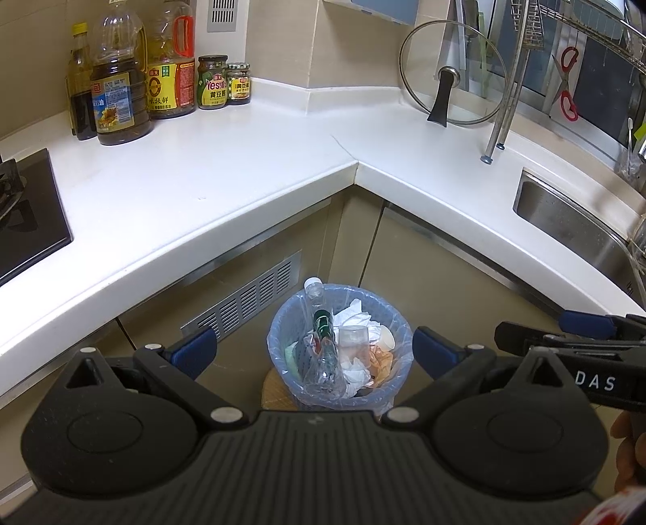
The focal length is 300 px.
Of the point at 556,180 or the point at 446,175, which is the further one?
the point at 556,180

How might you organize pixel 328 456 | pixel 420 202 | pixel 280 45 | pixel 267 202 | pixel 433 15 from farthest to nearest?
pixel 433 15 > pixel 280 45 > pixel 420 202 > pixel 267 202 > pixel 328 456

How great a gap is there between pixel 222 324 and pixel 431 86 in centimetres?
94.2

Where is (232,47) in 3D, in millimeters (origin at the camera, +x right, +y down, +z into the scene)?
(-212, -539, 610)

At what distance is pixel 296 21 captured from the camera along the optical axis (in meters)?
0.514

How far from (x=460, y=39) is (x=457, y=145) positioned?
1.555ft

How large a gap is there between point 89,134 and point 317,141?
45.5 cm

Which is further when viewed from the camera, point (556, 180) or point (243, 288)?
point (556, 180)

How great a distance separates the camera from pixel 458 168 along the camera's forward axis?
1.502 feet

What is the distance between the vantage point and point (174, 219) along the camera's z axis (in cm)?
26.3

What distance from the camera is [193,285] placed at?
0.315m

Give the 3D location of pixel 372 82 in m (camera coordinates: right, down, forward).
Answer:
(0.163, -0.504, 0.747)

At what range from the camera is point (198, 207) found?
11.13 inches

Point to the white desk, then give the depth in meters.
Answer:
(226,178), 0.332 meters

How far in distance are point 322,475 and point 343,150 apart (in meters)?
0.440

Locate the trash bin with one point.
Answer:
(279, 343)

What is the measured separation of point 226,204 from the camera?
0.290 metres

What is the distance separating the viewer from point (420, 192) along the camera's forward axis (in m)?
0.362

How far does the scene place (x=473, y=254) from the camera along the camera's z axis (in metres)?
0.357
